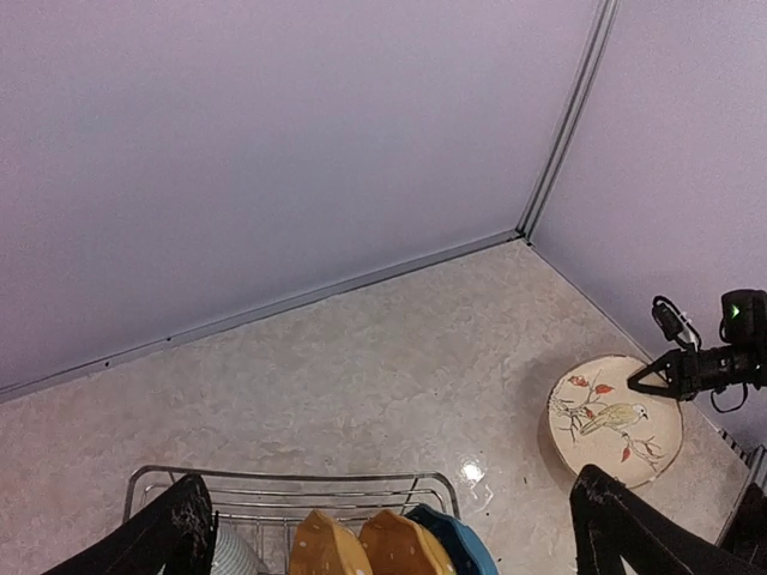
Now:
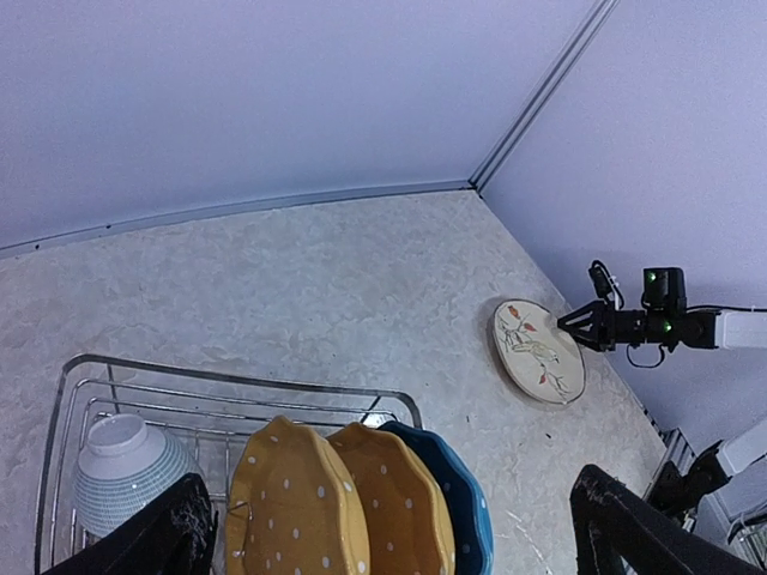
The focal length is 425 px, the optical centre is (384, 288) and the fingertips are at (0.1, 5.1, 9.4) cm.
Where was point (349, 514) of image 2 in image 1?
out of view
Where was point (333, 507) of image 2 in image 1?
out of view
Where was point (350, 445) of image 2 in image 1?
[387, 527]
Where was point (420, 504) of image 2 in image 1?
out of view
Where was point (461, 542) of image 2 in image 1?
out of view
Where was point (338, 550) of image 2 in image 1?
out of view
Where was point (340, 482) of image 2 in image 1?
[352, 570]
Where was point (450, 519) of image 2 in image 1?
out of view
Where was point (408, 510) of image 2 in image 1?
out of view
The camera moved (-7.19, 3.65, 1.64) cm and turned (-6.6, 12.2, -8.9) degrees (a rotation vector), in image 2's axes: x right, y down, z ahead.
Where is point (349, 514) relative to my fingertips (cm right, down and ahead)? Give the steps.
Match in image 1: out of view, so can't triangulate
Depth by eye ≈ 21.2 cm
Right of the camera ≈ -2.0 cm
Down from the camera ≈ 12.5 cm
From the fingertips = (right, down, depth) - fingertips = (-2.0, 12.5, 21.2) - (0.1, 5.1, 9.4) = (-2.1, 7.4, 11.8) cm
Between the fingers? no
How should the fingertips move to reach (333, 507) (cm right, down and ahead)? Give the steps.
Match in image 1: out of view, so can't triangulate
Depth by eye ≈ 21.5 cm
Right of the camera ≈ -2.9 cm
Down from the camera ≈ 12.3 cm
From the fingertips = (right, down, depth) - fingertips = (-2.9, 12.3, 21.5) - (0.1, 5.1, 9.4) = (-3.0, 7.2, 12.1) cm
Between the fingers? no
